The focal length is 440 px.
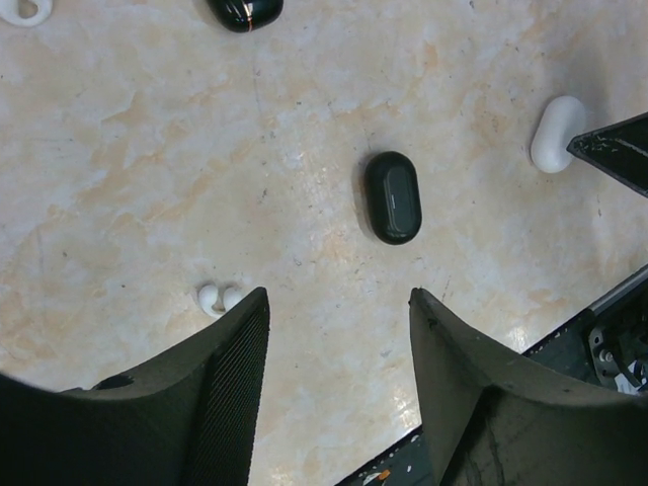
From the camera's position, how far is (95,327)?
26.6 cm

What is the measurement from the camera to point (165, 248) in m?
0.275

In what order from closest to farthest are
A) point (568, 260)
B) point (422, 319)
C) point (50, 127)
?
point (422, 319)
point (50, 127)
point (568, 260)

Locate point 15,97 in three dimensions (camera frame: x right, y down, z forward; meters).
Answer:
(-0.164, -0.078, 0.237)

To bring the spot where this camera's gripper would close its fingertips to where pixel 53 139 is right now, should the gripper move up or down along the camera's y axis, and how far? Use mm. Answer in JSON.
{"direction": "up", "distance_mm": 77}

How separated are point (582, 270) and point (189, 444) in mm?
446

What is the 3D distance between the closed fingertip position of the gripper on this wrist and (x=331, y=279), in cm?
17.1

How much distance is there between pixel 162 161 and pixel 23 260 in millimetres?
93

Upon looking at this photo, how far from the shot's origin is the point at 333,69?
0.985 ft

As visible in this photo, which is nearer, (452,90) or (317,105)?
(317,105)

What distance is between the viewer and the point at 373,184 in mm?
305

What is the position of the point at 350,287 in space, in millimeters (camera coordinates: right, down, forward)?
(20, 33, 326)

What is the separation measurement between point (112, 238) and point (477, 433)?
24.3cm

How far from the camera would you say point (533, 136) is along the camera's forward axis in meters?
0.375

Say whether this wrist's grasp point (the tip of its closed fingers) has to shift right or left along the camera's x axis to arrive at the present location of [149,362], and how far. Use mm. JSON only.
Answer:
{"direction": "left", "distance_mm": 41}

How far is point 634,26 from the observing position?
40.6cm

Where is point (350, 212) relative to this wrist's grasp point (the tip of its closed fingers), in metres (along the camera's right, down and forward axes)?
(0.014, -0.042, 0.170)

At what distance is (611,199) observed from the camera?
42.3 centimetres

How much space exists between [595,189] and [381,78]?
25.3 centimetres

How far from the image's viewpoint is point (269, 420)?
1.037ft

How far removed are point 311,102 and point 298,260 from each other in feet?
0.356

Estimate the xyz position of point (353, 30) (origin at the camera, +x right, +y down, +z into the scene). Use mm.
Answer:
(21, -147, 302)

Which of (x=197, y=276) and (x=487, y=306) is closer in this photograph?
(x=197, y=276)

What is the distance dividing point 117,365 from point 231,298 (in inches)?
3.11

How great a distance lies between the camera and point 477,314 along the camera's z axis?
37.7 centimetres

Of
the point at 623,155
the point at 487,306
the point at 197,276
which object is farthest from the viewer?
the point at 487,306

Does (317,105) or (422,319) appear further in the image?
(317,105)
